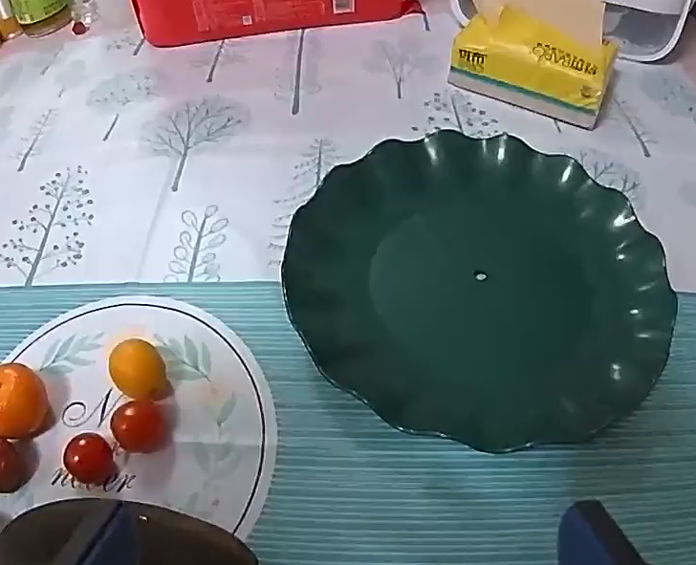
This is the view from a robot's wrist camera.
[request] does the surface at column 223, row 545 exceed 50 centimeters in distance from the camera
Write 1 for yes and 0 for no.
[reply] 0
[request] Depth reading at the surface at column 266, row 185? Round it.
[reply] 42 centimeters, roughly.
[request] What is the distance between the surface at column 36, row 170 and the surface at column 195, row 202, measured point to point? Round it.
[reply] About 17 centimeters, straight-line.
[request] What's the distance to the surface at column 137, row 166 from the camera position? Round it.
[reply] Looks like 44 centimeters.
[request] Verify: the surface at column 68, row 294 has smaller depth from the camera than the surface at column 603, row 74. Write 1 for yes and 0 for no.
[reply] 1
[request] depth from camera for the surface at column 36, row 170
Round it.
[reply] Roughly 45 centimeters.
[request] The surface at column 195, row 202 — depth? Round it.
[reply] That's 41 centimeters.
[request] Distance, the surface at column 603, row 74 to the surface at column 68, row 294? Round it.
[reply] That's roughly 44 centimeters.
